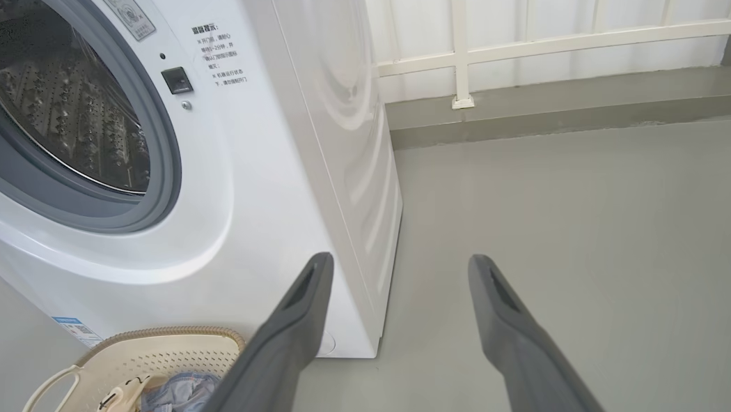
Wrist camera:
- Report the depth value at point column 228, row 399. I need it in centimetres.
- Roughly 6.3 cm.
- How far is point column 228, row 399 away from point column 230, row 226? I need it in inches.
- Approximately 13.4 in.
